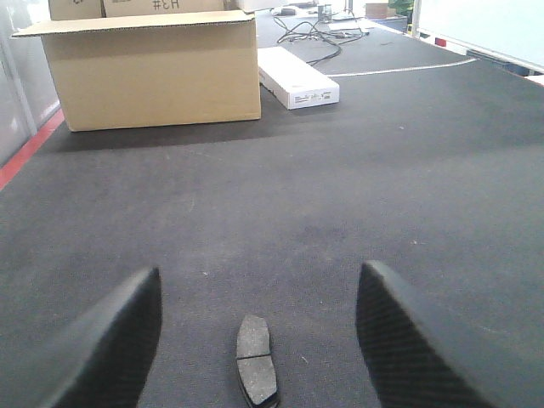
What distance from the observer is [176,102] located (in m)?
0.975

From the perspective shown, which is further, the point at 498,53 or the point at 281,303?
the point at 498,53

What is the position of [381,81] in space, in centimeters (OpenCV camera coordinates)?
(34.9, -30.9, 124.4)

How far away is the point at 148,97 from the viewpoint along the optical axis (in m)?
0.965

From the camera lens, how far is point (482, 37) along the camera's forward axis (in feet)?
4.652

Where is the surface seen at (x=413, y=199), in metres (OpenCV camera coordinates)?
(0.233, 0.021, 0.654)

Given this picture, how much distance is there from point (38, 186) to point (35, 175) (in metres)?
0.056

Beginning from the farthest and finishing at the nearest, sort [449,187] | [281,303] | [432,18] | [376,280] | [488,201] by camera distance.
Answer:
[432,18] → [449,187] → [488,201] → [281,303] → [376,280]

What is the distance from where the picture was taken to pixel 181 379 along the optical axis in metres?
0.396

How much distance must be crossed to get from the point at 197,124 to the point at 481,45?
1031mm

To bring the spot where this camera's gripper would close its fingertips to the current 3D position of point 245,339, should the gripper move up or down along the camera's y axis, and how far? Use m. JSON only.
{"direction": "down", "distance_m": 0.121}

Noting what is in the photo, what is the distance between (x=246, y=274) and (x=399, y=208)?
0.263 metres

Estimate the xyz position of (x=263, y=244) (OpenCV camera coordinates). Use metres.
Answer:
(0.000, 0.080, 0.573)

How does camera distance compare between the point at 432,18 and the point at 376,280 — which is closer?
the point at 376,280

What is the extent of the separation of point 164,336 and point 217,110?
0.644 metres

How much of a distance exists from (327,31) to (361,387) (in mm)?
1899

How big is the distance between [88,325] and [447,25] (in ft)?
5.970

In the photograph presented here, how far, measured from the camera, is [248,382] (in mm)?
373

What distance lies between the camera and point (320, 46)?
1.747 m

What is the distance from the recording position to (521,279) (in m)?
0.487

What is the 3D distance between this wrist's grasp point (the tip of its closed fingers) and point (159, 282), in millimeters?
32

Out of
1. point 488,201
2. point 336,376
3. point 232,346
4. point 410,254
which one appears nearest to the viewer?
point 336,376

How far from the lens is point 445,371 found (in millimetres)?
72

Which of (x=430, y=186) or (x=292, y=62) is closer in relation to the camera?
(x=430, y=186)

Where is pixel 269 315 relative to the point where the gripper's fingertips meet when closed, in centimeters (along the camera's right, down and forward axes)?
(0.6, 11.1, 33.7)

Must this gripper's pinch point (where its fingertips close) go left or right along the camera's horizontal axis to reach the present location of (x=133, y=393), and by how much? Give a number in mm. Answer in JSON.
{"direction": "left", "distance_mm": 30}

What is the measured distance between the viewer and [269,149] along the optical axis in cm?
85.5
